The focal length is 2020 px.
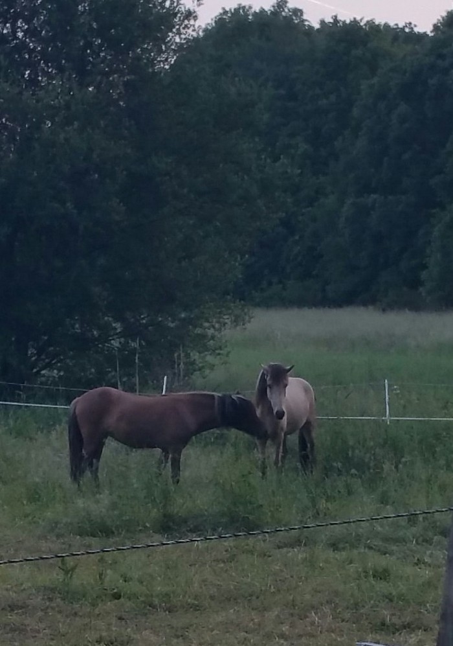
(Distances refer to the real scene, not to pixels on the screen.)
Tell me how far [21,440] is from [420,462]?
235 inches

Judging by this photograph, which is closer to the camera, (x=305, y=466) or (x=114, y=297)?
(x=305, y=466)

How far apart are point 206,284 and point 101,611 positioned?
67.3 feet

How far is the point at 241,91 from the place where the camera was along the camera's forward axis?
32219 mm

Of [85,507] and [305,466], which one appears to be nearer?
[85,507]

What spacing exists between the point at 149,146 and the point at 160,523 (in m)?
16.9

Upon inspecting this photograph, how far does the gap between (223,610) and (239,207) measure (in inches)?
846

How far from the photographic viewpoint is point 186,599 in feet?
37.9

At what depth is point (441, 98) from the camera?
251 ft

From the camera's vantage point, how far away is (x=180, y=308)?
103 ft

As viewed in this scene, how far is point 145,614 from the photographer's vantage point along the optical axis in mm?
11156

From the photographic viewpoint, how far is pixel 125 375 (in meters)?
31.7

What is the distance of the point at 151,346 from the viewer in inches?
1244

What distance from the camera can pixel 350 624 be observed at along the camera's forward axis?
10789mm

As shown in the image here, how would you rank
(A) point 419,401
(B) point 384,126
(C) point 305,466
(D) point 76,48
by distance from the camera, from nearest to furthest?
(C) point 305,466
(A) point 419,401
(D) point 76,48
(B) point 384,126

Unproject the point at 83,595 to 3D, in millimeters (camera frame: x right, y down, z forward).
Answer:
(-818, 1558, 11562)

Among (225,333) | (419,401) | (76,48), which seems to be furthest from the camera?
(225,333)

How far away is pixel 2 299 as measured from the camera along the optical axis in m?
30.7

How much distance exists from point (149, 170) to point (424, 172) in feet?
159

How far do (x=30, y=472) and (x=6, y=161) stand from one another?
10870 mm

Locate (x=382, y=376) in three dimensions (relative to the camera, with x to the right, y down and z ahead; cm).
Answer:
(251, 86, 3253)

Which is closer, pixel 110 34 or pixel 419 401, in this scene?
pixel 419 401

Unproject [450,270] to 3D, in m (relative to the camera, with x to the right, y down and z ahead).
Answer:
(7.54, -1.77, 68.00)
